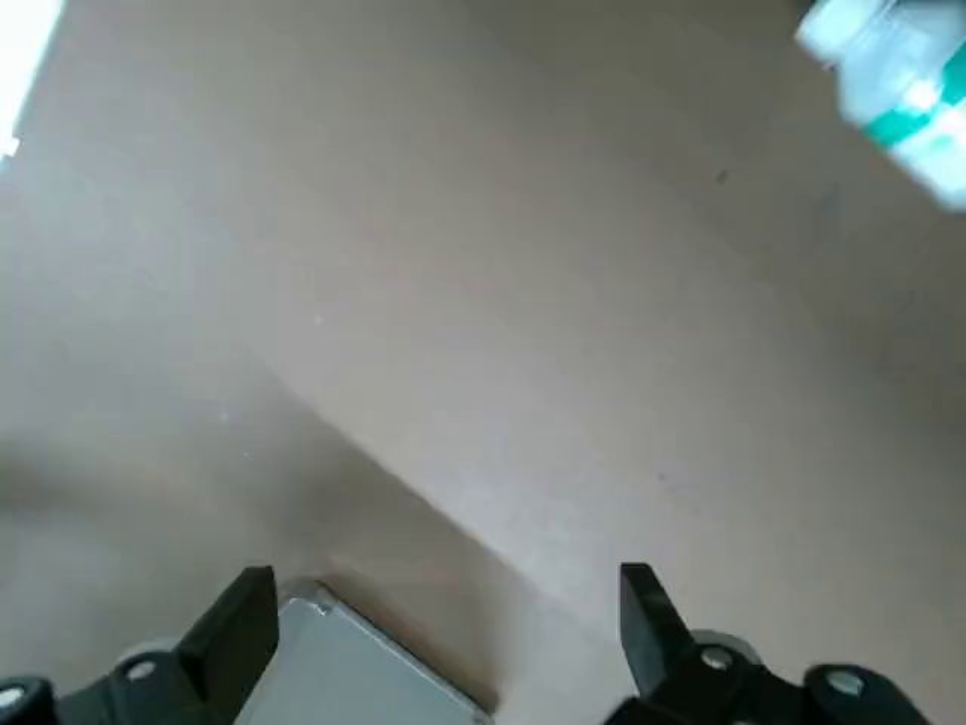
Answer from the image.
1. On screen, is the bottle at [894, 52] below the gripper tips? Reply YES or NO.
NO.
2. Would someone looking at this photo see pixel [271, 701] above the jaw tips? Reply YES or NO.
NO.
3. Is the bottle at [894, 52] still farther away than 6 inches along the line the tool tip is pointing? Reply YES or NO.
NO.
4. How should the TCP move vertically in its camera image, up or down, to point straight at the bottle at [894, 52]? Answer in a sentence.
Camera frame says up.
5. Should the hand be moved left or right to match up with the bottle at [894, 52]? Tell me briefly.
Right.
